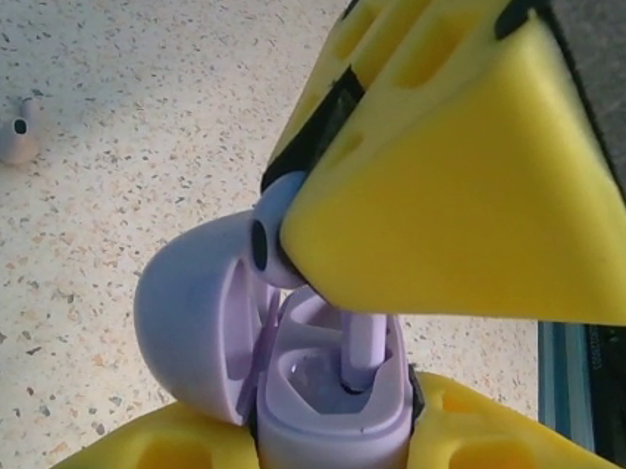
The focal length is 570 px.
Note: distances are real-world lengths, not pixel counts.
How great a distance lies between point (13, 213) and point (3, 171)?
17 mm

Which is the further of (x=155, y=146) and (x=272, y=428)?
(x=155, y=146)

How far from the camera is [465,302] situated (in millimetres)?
66

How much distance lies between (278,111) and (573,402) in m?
0.248

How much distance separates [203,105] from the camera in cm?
27.8

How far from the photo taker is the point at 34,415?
0.165 m

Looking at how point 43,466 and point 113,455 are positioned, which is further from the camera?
point 43,466

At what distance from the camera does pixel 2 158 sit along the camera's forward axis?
195 millimetres

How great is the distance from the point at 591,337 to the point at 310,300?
366 mm

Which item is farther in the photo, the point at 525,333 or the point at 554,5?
the point at 525,333

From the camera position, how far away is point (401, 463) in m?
0.070

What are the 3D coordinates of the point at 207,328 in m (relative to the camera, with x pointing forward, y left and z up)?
(0.066, 0.012, -0.011)

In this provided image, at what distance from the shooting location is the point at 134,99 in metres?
0.252

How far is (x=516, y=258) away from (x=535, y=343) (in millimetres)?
322

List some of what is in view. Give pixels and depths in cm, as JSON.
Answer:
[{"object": "open case", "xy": [319, 418], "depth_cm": 6.9}, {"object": "loose bud", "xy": [15, 134], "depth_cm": 18.9}]

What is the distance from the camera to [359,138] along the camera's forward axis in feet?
0.211

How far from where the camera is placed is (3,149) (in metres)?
0.192

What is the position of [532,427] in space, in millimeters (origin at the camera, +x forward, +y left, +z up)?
(72, -28, -24)
